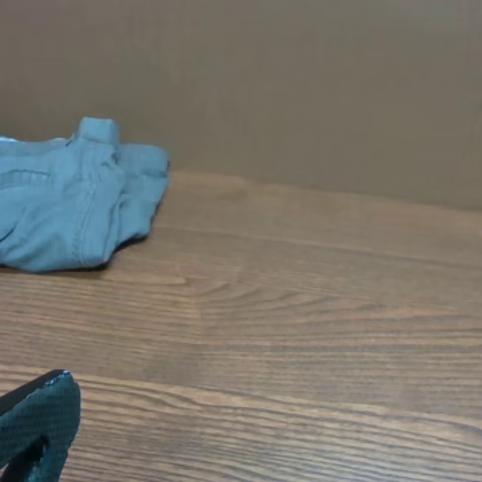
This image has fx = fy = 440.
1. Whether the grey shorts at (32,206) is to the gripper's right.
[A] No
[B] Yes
[A] No
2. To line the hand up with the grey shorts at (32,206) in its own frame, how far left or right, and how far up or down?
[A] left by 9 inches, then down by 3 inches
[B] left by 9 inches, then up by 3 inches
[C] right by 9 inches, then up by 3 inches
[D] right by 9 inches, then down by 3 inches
[A] left by 9 inches, then down by 3 inches
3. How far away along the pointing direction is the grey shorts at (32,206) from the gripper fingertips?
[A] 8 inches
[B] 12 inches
[B] 12 inches
